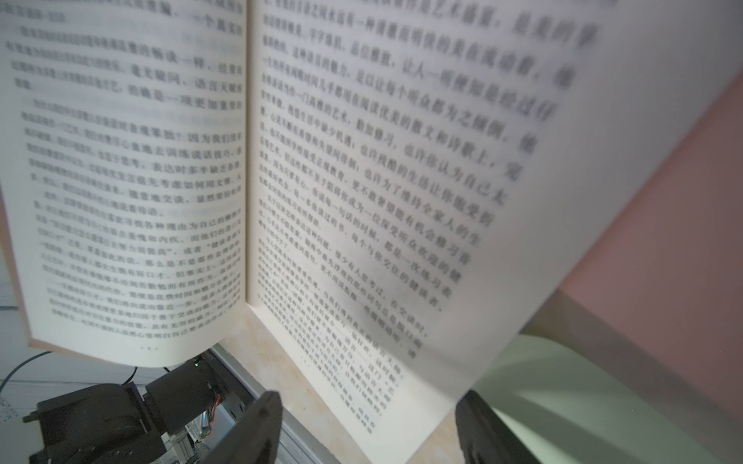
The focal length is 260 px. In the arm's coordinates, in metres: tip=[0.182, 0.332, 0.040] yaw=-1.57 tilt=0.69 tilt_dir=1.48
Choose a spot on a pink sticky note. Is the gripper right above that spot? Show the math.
Pink sticky note: pixel (664, 225)
Going straight down, the gripper lands at: (396, 359)
Error right in the image ≈ 0.057 m
Error up in the image ≈ 0.066 m
Image right, in the arm's axes = (cos(yaw), sin(yaw)) = (cos(-1.57), sin(-1.57)) = (0.001, -1.000)
Image up, in the arm's axes = (-sin(yaw), cos(yaw)) = (1.000, 0.001)
Move = error right · image right + error up · image up = 0.057 · (0.001, -1.000) + 0.066 · (1.000, 0.001) = (0.066, -0.057) m
New position = tip + move = (0.182, 0.332) + (0.066, -0.057) = (0.248, 0.275) m
Length of the move = √(0.066² + (-0.057)²) = 0.087 m
Lined up (within 0.02 m)? 0.087 ≥ 0.02, so no
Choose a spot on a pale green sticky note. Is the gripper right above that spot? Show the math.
Pale green sticky note: pixel (562, 401)
Going straight down, the gripper lands at: (396, 359)
Error right in the image ≈ 0.053 m
Error up in the image ≈ 0.013 m (measured in the arm's xy plane; from this camera angle, the point appears below the landing spot)
Image right, in the arm's axes = (cos(yaw), sin(yaw)) = (cos(-1.57), sin(-1.57)) = (0.001, -1.000)
Image up, in the arm's axes = (-sin(yaw), cos(yaw)) = (1.000, 0.001)
Move = error right · image right + error up · image up = 0.053 · (0.001, -1.000) + 0.013 · (1.000, 0.001) = (0.013, -0.053) m
New position = tip + move = (0.182, 0.332) + (0.013, -0.053) = (0.195, 0.279) m
Length of the move = √(0.013² + (-0.053)²) = 0.055 m
Lined up (within 0.02 m)? 0.055 ≥ 0.02, so no
